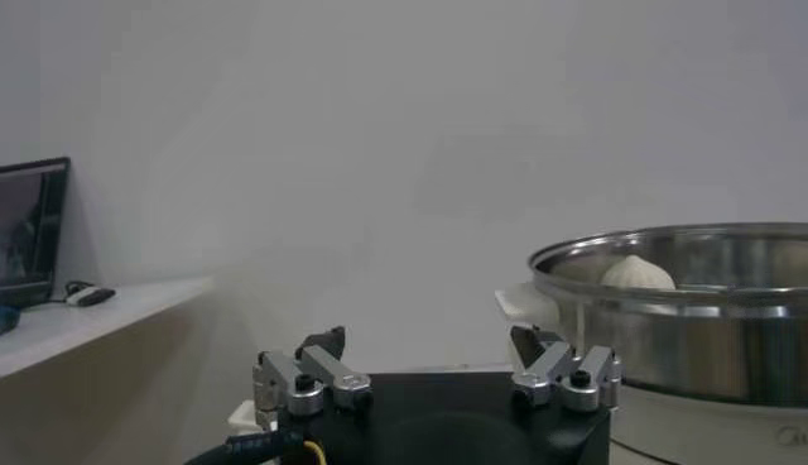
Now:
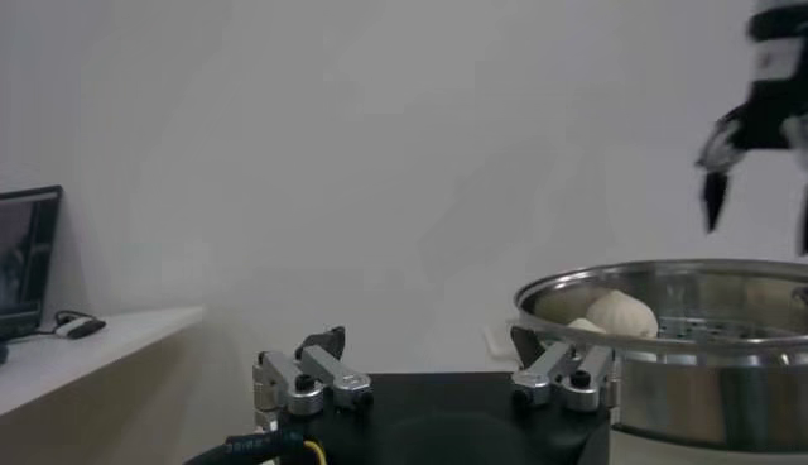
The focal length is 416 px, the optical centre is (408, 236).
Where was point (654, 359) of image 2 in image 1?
[674, 312]
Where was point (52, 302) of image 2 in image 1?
[62, 272]
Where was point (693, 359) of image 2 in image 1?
[716, 311]
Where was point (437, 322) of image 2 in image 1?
[446, 294]
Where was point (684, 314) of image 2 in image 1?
[705, 281]
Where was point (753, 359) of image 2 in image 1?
[780, 310]
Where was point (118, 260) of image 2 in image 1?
[126, 232]
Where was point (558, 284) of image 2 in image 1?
[573, 250]
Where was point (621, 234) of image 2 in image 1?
[637, 203]
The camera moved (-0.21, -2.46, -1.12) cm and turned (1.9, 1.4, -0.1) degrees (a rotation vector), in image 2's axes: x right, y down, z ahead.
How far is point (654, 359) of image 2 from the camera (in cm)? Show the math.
Match in image 1: (674, 312)
Lens distortion: small
Without the rotation = (674, 312) rotated by (-1.9, -1.4, 0.1) degrees = (661, 326)
Parallax in y = 326 - 359 = -33 px
Pixels from centre = 326 - 236 = 90 px
Depth = (focal length * move down - pixels from centre * move ahead) / parallax = (416 * (-2.46) - 90 * (-1.12)) / (-33) = (-1023.36 - (-100.8)) / (-33) = -922.56 / (-33) = 28.0 cm
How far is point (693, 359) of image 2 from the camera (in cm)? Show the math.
Match in image 1: (716, 311)
Lens distortion: small
Without the rotation = (716, 311) rotated by (-1.9, -1.4, 0.1) degrees = (702, 324)
Parallax in y = 324 - 359 = -35 px
Pixels from centre = 324 - 236 = 88 px
Depth = (focal length * move down - pixels from centre * move ahead) / parallax = (416 * (-2.46) - 88 * (-1.12)) / (-35) = (-1023.36 - (-98.56)) / (-35) = -924.8 / (-35) = 26.4 cm
